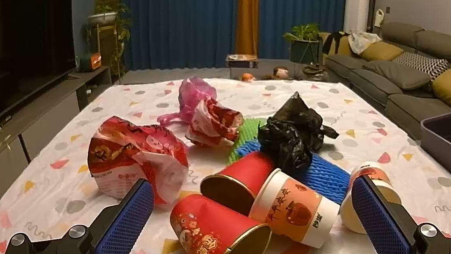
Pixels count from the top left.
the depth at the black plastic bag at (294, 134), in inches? 13.4
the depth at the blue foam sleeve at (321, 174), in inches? 12.8
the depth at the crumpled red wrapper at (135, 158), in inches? 11.1
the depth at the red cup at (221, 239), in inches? 7.4
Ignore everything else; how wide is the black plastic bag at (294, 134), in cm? 8.0
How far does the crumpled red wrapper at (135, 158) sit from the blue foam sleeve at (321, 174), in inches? 9.7
